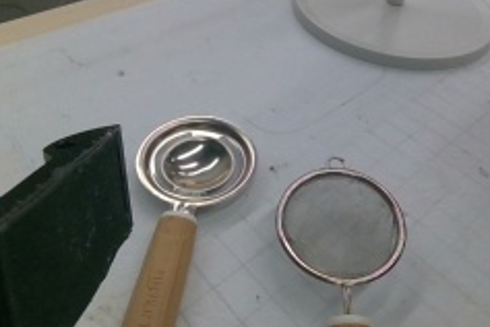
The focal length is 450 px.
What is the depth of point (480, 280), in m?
0.247
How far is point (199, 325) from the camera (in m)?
0.216
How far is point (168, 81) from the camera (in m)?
0.354
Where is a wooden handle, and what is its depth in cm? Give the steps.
Pixel: (156, 301)
Edge pixels: (136, 287), (181, 301)
Span in the image = √((181 - 136)² + (301 - 287)²) = 47 px
Physical span ≈ 2.2 cm
Distance from the camera = focal length × physical span / span in the image = 450 × 2.2 / 47 = 21.1 cm
